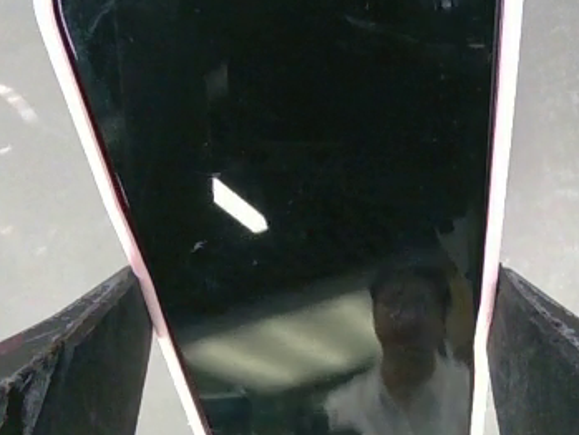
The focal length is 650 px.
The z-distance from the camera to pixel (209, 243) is 13 centimetres.
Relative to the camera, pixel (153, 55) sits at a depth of 11 centimetres.
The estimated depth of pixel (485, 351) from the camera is 15 centimetres.
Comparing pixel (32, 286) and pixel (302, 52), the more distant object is pixel (32, 286).
